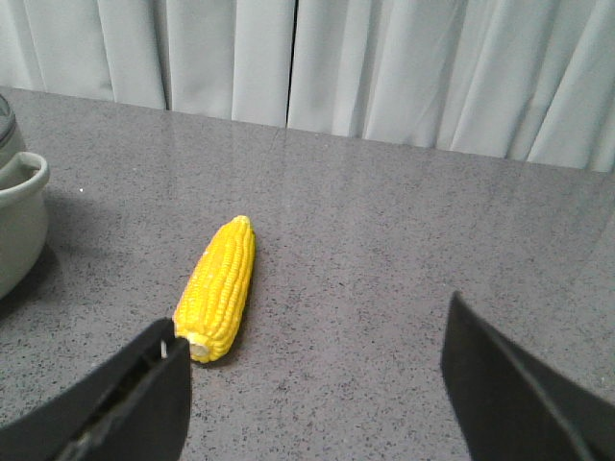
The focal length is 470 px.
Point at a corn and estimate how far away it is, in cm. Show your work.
Pixel: (219, 289)
Endpoints: (190, 276), (247, 300)
Span in the image = √((247 − 190)² + (300 − 276)²) = 62 px
True span ≈ 5.2 cm
Distance from the camera = focal length × true span ÷ span in the image = 470 × 5.2 ÷ 62 = 39.4 cm
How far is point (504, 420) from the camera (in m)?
0.085
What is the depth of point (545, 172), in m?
0.741
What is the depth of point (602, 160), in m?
0.759
